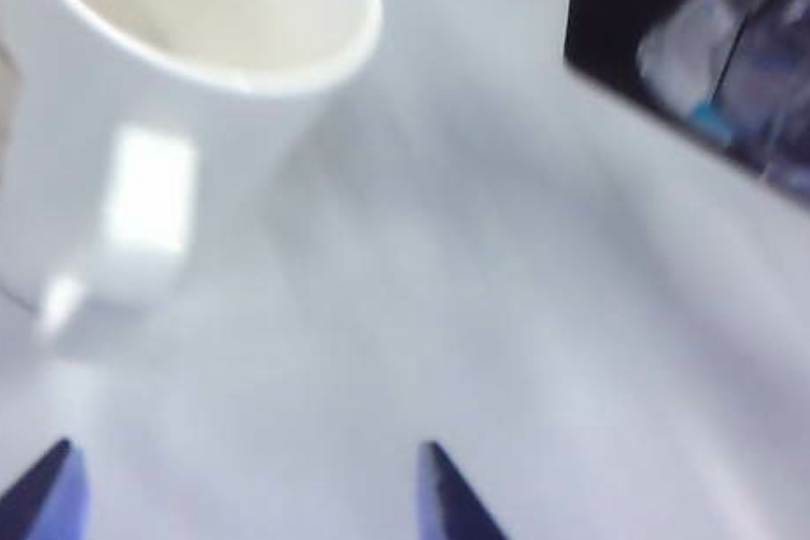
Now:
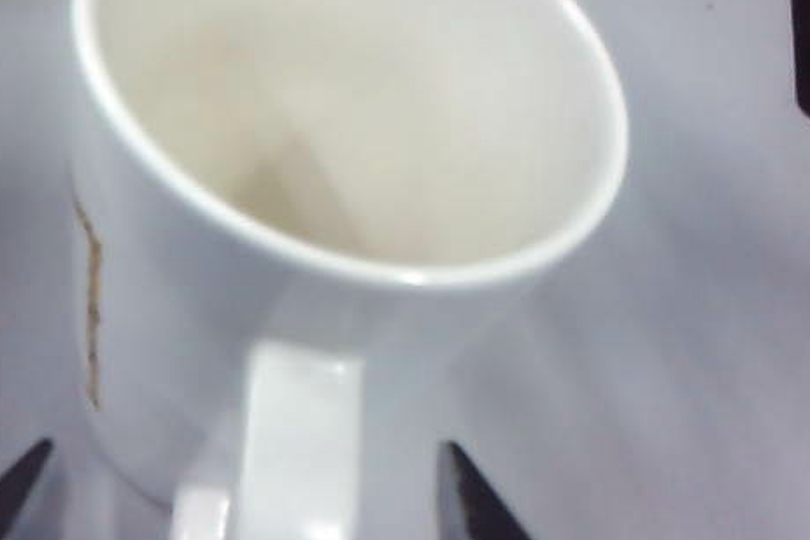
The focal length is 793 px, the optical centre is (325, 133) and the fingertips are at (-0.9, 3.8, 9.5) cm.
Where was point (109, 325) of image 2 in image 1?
[12, 139]
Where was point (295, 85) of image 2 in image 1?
out of view
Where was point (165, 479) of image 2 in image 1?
[41, 279]
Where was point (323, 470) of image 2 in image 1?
[167, 209]
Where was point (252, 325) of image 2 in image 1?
[122, 116]
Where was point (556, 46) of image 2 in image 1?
out of view
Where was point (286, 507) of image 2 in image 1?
[141, 228]
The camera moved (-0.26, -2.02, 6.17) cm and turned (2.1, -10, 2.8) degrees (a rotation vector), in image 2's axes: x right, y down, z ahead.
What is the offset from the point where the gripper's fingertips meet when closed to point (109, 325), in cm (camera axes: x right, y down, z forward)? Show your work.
Same point in image 1: (12, 139)
Lens distortion: small
With the camera's turn undone = (12, 139) rotated by (-2.1, 10, -2.8) degrees = (164, 178)
Parallax in y = 178 − 325 = -147 px
Pixels from centre = 178 − 133 = 45 px
Depth = (focal length × move down − pixels from centre × move ahead) / parallax = (793 × (-2.02) − 45 × 6.17) / (-147) = (-1601.86 − 277.65) / (-147) = -1879.51 / (-147) = 12.8 cm
Right of the camera = (x − centre x) × depth / focal length = (109 − 325) × 12.8 / 793 = -3.5 cm
Down from the camera = (y − centre y) × depth / focal length = (325 − 133) × 12.8 / 793 = 3.1 cm
From the fingertips = (right, down, depth) − fingertips = (-3.5, 3.1, 12.8) − (-0.9, 3.8, 9.5) = (-2.6, -0.7, 3.3) cm
Between the fingers? no
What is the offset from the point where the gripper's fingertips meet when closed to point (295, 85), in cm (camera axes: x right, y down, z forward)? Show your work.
Same point in image 1: out of view, so can't triangulate
Estimated depth ≈ 16.0 cm
Right of the camera = (x − centre x) × depth / focal length = (295 − 325) × 16.0 / 793 = -0.6 cm
Down from the camera = (y − centre y) × depth / focal length = (85 − 133) × 16.0 / 793 = -1.0 cm
From the fingertips = (right, down, depth) − fingertips = (-0.6, -1.0, 16.0) − (-0.9, 3.8, 9.5) = (0.3, -4.8, 6.5) cm
Between the fingers? no
